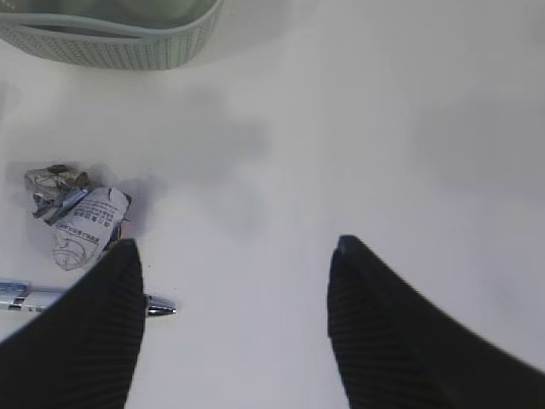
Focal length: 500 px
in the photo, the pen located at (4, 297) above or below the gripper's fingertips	Below.
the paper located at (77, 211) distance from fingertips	19.8 cm.
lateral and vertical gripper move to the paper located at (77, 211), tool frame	9.0 cm left; 8.3 cm down.
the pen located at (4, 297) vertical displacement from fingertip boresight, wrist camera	12.8 cm down.
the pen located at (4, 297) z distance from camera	29.3 cm.
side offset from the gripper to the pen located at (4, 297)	13.2 cm left.
